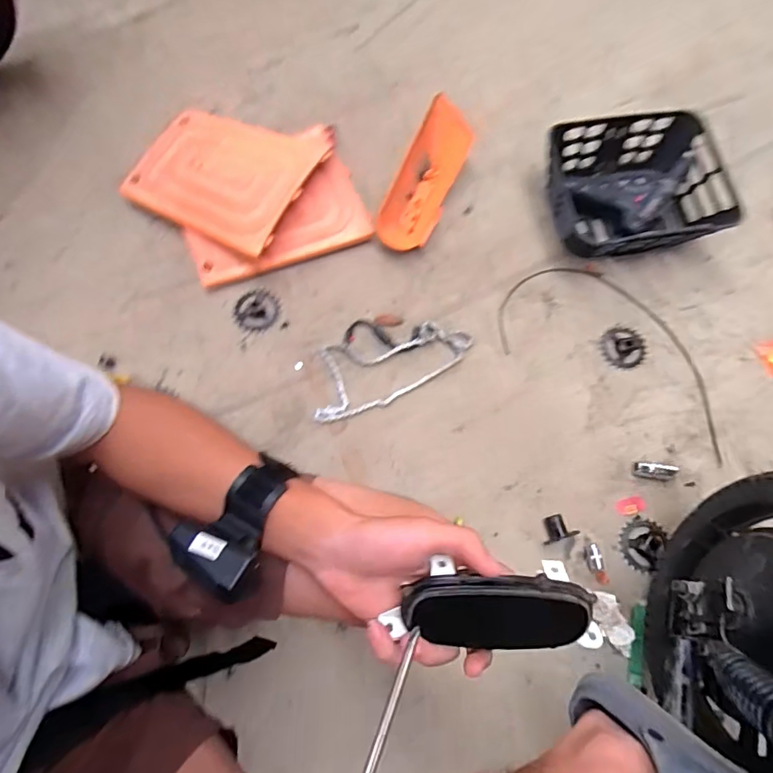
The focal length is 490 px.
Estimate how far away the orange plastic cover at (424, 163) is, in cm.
96.1
